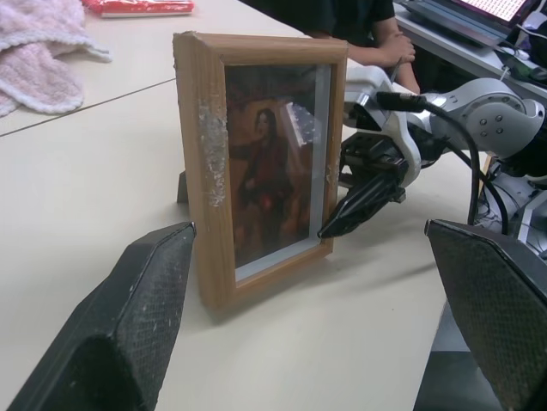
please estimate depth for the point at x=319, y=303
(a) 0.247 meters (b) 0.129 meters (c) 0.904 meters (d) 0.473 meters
(a)
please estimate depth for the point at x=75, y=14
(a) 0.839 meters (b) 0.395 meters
(b)
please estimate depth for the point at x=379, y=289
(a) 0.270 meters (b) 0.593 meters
(a)
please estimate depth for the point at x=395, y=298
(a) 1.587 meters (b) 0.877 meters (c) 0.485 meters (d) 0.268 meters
(d)
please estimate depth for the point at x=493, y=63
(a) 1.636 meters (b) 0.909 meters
(b)
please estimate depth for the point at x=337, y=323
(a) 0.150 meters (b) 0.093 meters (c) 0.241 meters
(c)
